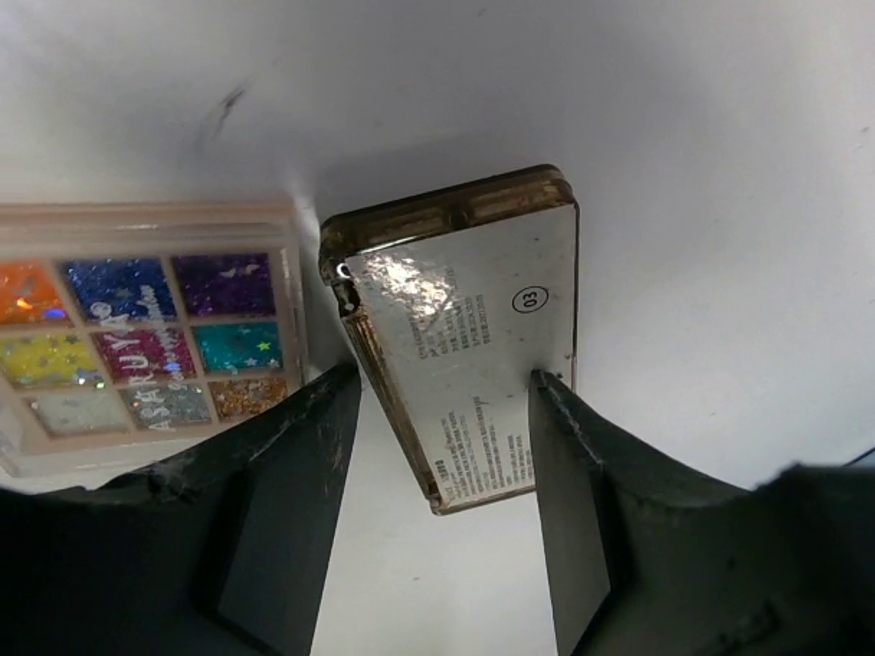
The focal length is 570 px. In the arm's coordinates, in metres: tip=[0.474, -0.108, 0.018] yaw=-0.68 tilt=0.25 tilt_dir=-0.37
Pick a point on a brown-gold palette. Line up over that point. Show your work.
Brown-gold palette: at (468, 327)
Going straight down, the gripper lands at: (437, 379)
Offset right in the image: about 0.006 m
Offset up in the image: about 0.027 m
Image right, in the arm's axes = (cos(yaw), sin(yaw)) = (cos(-0.68), sin(-0.68)) = (0.778, -0.629)
Image up, in the arm's axes = (-sin(yaw), cos(yaw)) = (0.629, 0.778)
Move = offset right * image right + offset up * image up = 0.006 * (0.778, -0.629) + 0.027 * (0.629, 0.778) = (0.022, 0.017) m
Target = tip + move = (0.474, -0.108) + (0.022, 0.017) = (0.496, -0.091) m
Length of the move = sqrt(0.022^2 + 0.017^2) = 0.028 m
Lined up before the move (within 0.02 m)? 0.028 >= 0.02, so no
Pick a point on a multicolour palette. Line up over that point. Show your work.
Multicolour palette: at (137, 333)
Going straight down, the gripper lands at: (437, 379)
Offset right in the image: about -0.063 m
Offset up in the image: about 0.033 m
Image right, in the arm's axes = (cos(yaw), sin(yaw)) = (cos(-0.68), sin(-0.68)) = (0.778, -0.629)
Image up, in the arm's axes = (-sin(yaw), cos(yaw)) = (0.629, 0.778)
Move = offset right * image right + offset up * image up = -0.063 * (0.778, -0.629) + 0.033 * (0.629, 0.778) = (-0.028, 0.065) m
Target = tip + move = (0.474, -0.108) + (-0.028, 0.065) = (0.446, -0.043) m
Length of the move = sqrt((-0.028)^2 + 0.065^2) = 0.071 m
Lined up before the move (within 0.02 m)? 0.071 >= 0.02, so no
